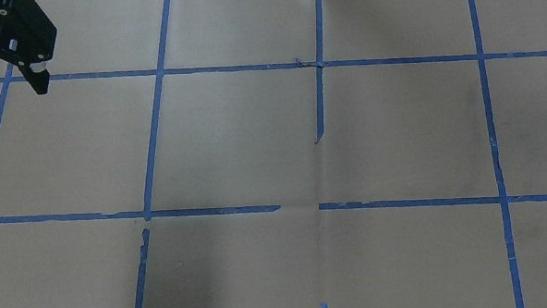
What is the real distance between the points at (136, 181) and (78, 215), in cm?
9.2
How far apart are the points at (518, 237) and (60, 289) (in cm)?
61.0
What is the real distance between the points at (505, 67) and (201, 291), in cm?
54.9
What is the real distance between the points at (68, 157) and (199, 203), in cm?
21.1
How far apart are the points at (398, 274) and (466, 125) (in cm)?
25.0
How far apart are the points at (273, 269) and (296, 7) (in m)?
0.445
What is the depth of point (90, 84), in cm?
99.0
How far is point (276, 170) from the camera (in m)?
0.910
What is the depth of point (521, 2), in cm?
100.6
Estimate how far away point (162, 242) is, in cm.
87.4
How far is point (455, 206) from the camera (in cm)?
87.1
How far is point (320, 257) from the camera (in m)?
0.857
